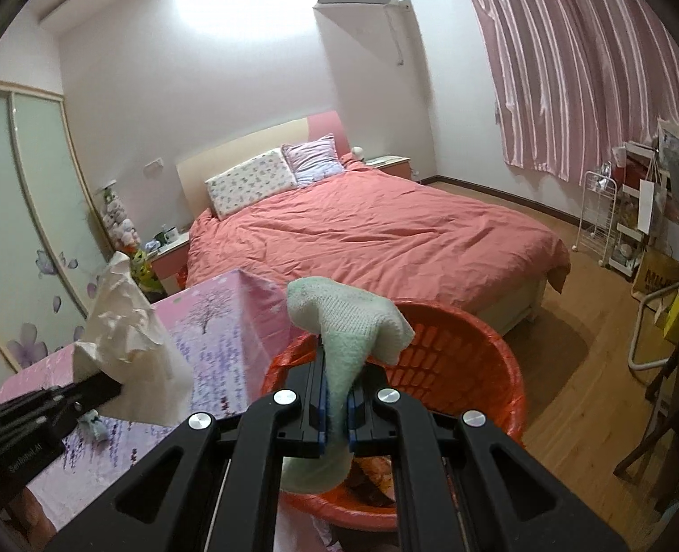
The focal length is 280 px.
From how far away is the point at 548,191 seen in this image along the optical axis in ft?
5.410

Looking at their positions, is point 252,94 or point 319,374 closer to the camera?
point 319,374

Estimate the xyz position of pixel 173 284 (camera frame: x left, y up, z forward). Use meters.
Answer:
(1.293, -0.071, 1.887)

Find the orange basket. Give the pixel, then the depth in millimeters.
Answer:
(494, 355), 241 millimeters

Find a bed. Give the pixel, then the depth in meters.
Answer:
(382, 239), 1.037 meters

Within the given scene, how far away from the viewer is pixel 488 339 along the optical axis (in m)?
0.249

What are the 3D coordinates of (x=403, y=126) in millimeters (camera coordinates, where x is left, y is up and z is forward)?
(-643, 1493, 2423)

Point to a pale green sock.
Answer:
(351, 324)

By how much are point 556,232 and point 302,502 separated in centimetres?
213.7

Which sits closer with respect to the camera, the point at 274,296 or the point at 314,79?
the point at 274,296

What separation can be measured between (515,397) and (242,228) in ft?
5.368

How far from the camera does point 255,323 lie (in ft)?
1.491

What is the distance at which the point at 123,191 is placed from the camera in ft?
5.519

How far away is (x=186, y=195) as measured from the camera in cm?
187.4

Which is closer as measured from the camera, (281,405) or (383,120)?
(281,405)

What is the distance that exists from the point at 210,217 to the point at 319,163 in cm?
93.3

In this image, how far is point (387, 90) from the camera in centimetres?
219.7

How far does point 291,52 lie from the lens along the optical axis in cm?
175.2

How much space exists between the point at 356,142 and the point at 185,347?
2.415 meters

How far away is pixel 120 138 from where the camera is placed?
4.890 feet
